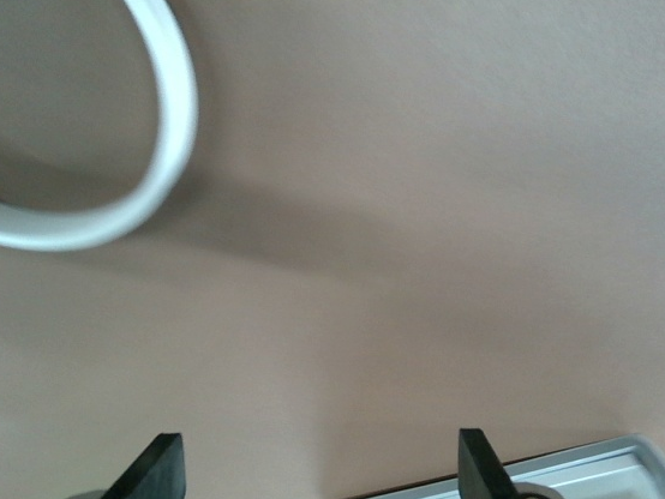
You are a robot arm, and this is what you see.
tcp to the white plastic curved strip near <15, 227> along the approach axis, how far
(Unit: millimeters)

That'd be 80 millimeters.

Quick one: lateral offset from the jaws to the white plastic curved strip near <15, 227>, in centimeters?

Around 16.4 centimeters to the left.

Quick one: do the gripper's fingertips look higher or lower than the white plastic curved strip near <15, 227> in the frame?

In the frame, the gripper's fingertips appear lower than the white plastic curved strip near <15, 227>.

